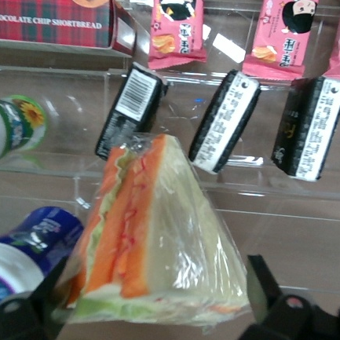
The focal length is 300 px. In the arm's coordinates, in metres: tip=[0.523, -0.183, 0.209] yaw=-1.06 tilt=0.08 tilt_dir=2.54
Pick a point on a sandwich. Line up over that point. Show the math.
Sandwich: at (158, 238)
Where the gripper would land: (165, 259)
Offset right in the picture ≈ -0.001 m
Offset up in the picture ≈ 0.017 m
Picture right, in the arm's axes = (cos(yaw), sin(yaw)) = (cos(-1.06), sin(-1.06)) = (0.489, -0.872)
Picture up, in the arm's axes = (-sin(yaw), cos(yaw)) = (0.872, 0.489)
Move = offset right · picture right + offset up · picture up = -0.001 · (0.489, -0.872) + 0.017 · (0.872, 0.489) = (0.014, 0.009) m
Target = tip + move = (0.523, -0.183) + (0.014, 0.009) = (0.537, -0.174) m
Distance to move = √(0.014² + 0.009²) = 0.017 m
Lined up to begin with (within 0.02 m)? 0.017 < 0.02, so yes
